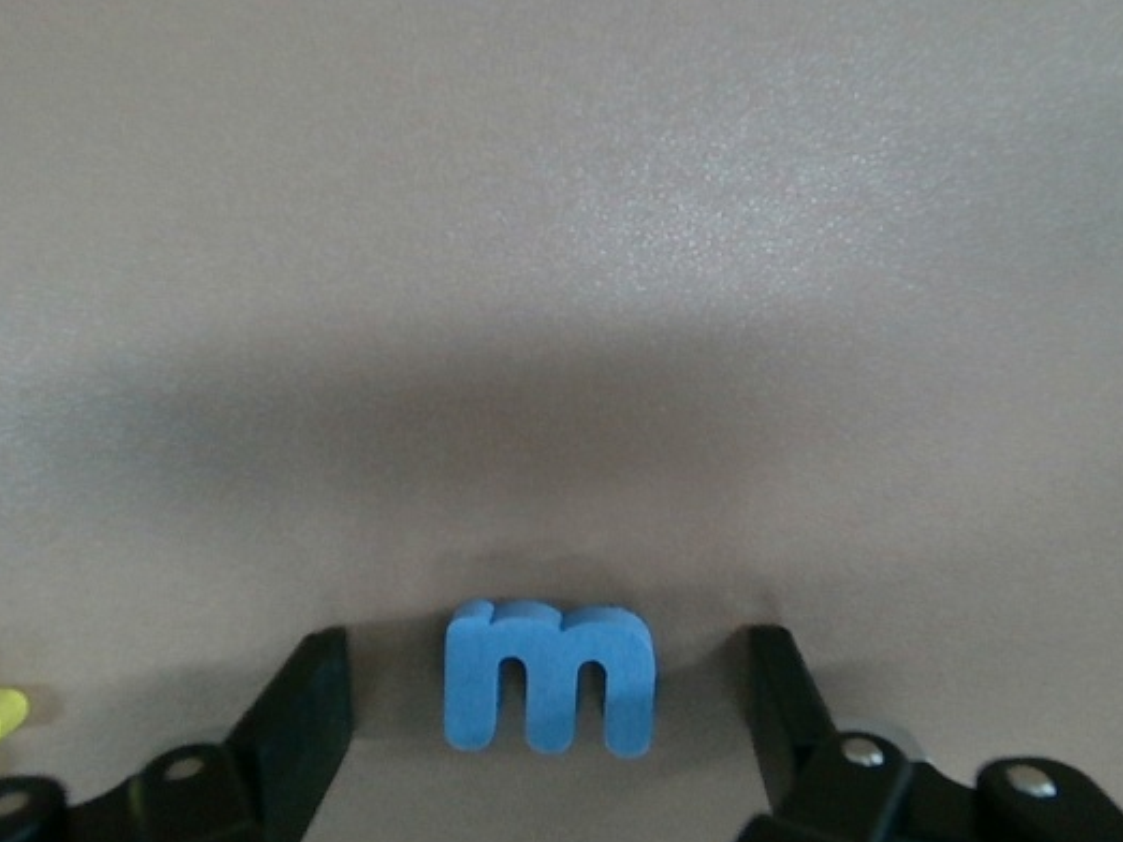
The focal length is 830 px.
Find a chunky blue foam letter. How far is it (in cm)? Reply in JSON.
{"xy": [529, 632], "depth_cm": 14.1}
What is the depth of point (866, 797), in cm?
10.1
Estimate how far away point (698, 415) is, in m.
0.144
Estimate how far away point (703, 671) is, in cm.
14.7
